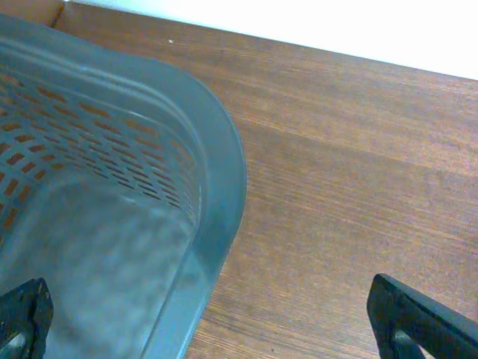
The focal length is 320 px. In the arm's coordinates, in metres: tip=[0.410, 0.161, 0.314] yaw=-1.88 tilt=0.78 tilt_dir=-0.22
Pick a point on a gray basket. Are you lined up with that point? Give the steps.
Gray basket: at (70, 176)
Spot straight below the gripper: (233, 289)
Error right in the picture: about -0.211 m
Error up in the picture: about 0.138 m
Picture right, in the arm's axes = (cos(yaw), sin(yaw)) = (cos(-1.88), sin(-1.88)) = (-0.304, -0.953)
Picture up, in the arm's axes = (-sin(yaw), cos(yaw)) = (0.953, -0.304)
Move = error right * picture right + error up * picture up = -0.211 * (-0.304, -0.953) + 0.138 * (0.953, -0.304) = (0.196, 0.159) m
Target = tip + move = (0.410, 0.161) + (0.196, 0.159) = (0.606, 0.320) m
Distance to move = sqrt(0.196^2 + 0.159^2) = 0.252 m
Lined up (within 0.02 m)? 0.252 >= 0.02, so no
